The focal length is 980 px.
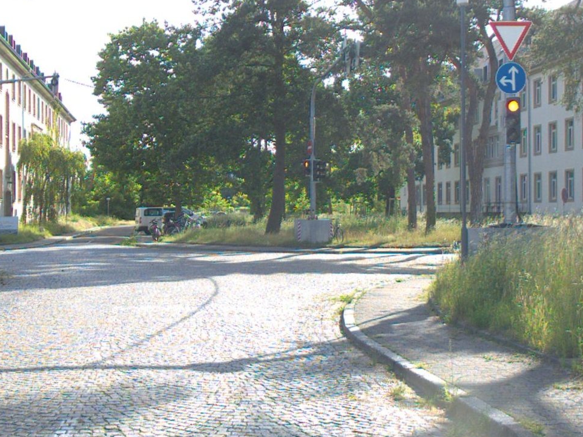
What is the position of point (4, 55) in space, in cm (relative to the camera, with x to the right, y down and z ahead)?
(-1950, -1059, 6504)

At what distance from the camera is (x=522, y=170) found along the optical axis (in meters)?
81.3

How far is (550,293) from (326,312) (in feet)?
16.2

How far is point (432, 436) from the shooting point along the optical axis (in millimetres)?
7128

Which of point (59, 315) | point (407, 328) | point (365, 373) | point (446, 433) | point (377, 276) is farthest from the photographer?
point (377, 276)

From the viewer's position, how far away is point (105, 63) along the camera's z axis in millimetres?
59904

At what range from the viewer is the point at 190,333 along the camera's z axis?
12.4 m

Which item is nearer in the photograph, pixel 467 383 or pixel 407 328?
pixel 467 383

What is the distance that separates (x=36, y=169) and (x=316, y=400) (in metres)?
63.5

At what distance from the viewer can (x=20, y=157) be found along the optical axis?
6829 cm

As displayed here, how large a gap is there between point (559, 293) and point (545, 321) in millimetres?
862

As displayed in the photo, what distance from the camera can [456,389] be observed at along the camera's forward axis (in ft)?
26.6

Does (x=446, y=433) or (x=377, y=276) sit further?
(x=377, y=276)

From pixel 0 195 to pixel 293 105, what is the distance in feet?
82.9

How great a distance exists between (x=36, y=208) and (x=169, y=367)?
6143cm

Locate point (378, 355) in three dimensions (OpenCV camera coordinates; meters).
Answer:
(0.92, 1.39, 10.54)

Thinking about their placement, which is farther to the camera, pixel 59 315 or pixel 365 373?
pixel 59 315

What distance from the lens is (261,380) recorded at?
358 inches

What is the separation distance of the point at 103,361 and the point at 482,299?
515 cm

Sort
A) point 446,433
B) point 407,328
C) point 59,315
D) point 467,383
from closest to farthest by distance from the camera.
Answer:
1. point 446,433
2. point 467,383
3. point 407,328
4. point 59,315

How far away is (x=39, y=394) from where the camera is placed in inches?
321

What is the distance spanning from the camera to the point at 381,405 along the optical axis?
27.0ft

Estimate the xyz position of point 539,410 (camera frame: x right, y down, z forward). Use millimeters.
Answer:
(1811, 1343, 7405)
